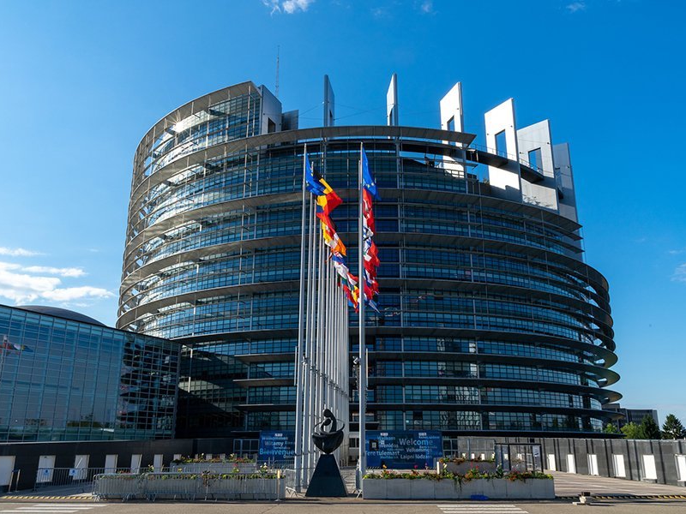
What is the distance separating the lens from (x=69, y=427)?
55.2 m

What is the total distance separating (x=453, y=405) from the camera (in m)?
68.5

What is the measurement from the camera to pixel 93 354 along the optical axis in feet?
193

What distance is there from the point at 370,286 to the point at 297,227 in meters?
41.7

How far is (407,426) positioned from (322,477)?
43036 millimetres

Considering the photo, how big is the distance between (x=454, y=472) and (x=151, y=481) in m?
14.5

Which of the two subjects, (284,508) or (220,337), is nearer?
(284,508)

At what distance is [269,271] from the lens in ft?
245

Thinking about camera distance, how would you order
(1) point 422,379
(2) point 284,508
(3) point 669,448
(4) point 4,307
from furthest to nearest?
(1) point 422,379, (4) point 4,307, (3) point 669,448, (2) point 284,508

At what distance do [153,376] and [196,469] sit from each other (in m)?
36.1

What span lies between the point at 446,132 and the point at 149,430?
5292 cm

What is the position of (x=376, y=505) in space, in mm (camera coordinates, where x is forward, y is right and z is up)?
(24304, 1447, -10551)

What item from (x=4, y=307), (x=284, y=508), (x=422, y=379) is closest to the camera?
(x=284, y=508)

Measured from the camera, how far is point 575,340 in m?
76.6

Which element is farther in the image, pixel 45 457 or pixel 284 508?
pixel 45 457

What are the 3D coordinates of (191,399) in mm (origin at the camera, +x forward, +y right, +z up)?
(75898, -19927, -18812)

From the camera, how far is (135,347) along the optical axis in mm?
64718

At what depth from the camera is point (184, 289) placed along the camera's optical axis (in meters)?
78.4

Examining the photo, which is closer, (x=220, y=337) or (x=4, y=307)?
(x=4, y=307)

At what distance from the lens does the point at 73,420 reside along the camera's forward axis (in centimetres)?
5568

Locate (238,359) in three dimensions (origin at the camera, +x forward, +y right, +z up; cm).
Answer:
(7337, -1328, -1307)

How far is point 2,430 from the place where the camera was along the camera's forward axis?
49.7m

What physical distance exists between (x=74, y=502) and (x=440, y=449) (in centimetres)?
1995
